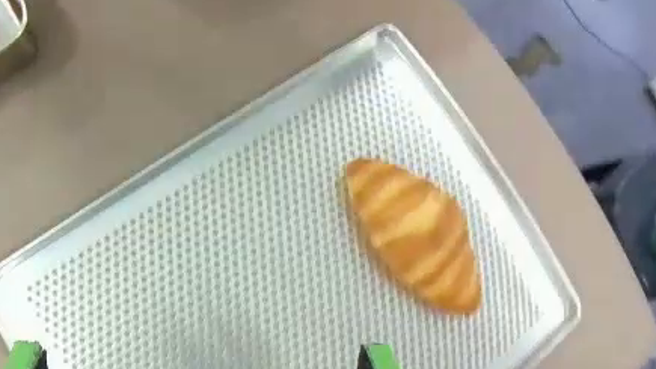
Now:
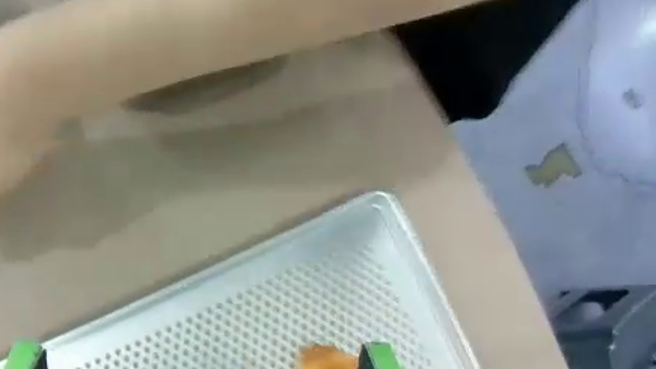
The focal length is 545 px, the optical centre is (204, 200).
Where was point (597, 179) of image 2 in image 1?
[577, 67]
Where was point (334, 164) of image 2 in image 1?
[341, 11]
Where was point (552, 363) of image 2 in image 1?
[565, 170]
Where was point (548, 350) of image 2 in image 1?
[559, 158]
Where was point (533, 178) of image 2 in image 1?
[515, 70]
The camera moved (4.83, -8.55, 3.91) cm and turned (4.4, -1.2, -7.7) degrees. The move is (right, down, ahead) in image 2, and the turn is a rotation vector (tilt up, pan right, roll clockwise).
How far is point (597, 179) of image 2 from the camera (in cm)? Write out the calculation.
In image 1: (577, 67)
Lens distortion: too large to triangulate
Estimated depth ≈ 135.2 cm
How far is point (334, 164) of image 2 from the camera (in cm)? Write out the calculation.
In image 1: (341, 11)
Lens distortion: too large to triangulate
Estimated depth ≈ 42.0 cm
